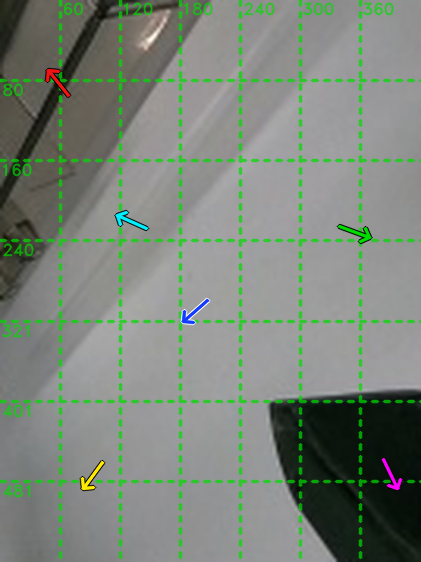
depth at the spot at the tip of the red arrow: 25 cm.
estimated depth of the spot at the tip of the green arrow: 19 cm.
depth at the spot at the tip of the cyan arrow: 26 cm.
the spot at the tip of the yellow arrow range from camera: 34 cm.
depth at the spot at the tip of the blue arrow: 25 cm.
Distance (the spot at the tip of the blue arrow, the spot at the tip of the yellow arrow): 13 cm.
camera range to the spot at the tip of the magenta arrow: 7 cm.
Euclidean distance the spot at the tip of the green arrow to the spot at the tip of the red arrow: 14 cm.
